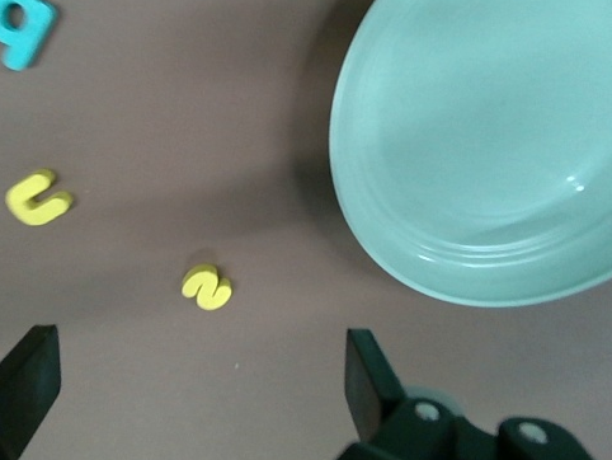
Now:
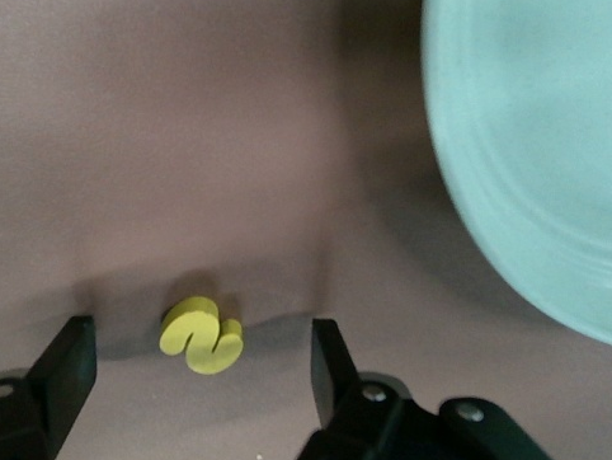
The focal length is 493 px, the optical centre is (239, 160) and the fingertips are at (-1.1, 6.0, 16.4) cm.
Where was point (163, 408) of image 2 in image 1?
[182, 332]
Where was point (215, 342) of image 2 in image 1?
[214, 290]
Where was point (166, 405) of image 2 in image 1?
[184, 330]
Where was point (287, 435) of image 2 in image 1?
[255, 352]
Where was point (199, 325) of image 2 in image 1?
[206, 280]
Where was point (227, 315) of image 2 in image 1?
[222, 275]
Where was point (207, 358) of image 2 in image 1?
[209, 300]
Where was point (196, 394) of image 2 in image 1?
[201, 323]
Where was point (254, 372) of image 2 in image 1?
[236, 310]
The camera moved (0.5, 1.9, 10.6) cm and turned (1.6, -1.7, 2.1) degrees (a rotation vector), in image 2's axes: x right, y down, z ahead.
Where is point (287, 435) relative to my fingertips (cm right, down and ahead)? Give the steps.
Match in image 1: (255, 352)
Lens distortion: small
Without the rotation = (255, 352) rotated by (-1.6, 1.7, -2.1) degrees = (277, 367)
Disparity in y = 367 - 435 = -68 px
Pixels from centre = 367 - 160 = 207 px
Depth = (focal length * move down - pixels from centre * move ahead) / disparity = (493 * 1.9 - 207 * 10.6) / (-68) = (936.7 - 2194.2) / (-68) = -1257.5 / (-68) = 18.5 cm
Right of the camera = (x - centre x) * depth / focal length = (287 - 239) * 18.5 / 493 = 1.8 cm
Down from the camera = (y - centre y) * depth / focal length = (435 - 160) * 18.5 / 493 = 10.3 cm
From the fingertips = (right, down, depth) - fingertips = (1.8, 10.3, 18.5) - (-1.1, 6.0, 16.4) = (2.9, 4.3, 2.1) cm
Between the fingers? no
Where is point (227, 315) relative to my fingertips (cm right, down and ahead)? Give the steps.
Match in image 1: (222, 275)
Lens distortion: small, but the shift is too small to rely on once the turn is undone
Depth by eye ≈ 15.6 cm
Right of the camera = (x - centre x) * depth / focal length = (227 - 239) * 15.6 / 493 = -0.4 cm
Down from the camera = (y - centre y) * depth / focal length = (315 - 160) * 15.6 / 493 = 4.9 cm
From the fingertips = (right, down, depth) - fingertips = (-0.4, 4.9, 15.6) - (-1.1, 6.0, 16.4) = (0.7, -1.1, -0.8) cm
Between the fingers? maybe
